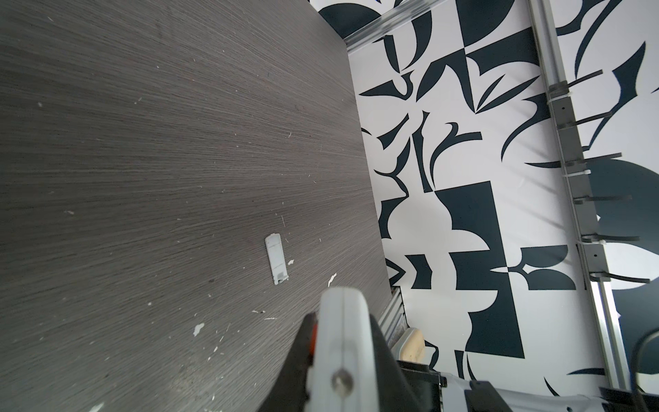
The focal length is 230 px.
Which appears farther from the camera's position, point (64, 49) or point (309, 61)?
point (309, 61)

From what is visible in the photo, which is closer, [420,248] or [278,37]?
[278,37]

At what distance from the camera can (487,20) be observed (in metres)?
0.563

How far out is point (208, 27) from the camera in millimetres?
280

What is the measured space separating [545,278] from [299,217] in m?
0.600

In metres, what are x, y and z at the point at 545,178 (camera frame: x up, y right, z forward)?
(0.039, 0.478, 0.532)

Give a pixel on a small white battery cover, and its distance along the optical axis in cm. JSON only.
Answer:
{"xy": [276, 264], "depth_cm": 30.9}

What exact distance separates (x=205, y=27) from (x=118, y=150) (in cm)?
18.0

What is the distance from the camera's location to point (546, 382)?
560mm

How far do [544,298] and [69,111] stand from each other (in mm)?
838

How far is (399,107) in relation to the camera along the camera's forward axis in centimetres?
67.7

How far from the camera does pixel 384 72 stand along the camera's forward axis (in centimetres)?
69.0

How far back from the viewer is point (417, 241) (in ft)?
2.233

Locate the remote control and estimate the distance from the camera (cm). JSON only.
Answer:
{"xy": [342, 331], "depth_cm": 7.4}

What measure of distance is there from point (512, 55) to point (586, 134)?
229mm

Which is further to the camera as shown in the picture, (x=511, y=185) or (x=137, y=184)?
(x=511, y=185)

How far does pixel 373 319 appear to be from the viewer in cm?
8.8

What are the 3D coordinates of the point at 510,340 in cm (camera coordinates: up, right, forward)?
(-34.6, 44.2, 59.1)

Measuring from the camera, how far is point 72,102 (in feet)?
0.555
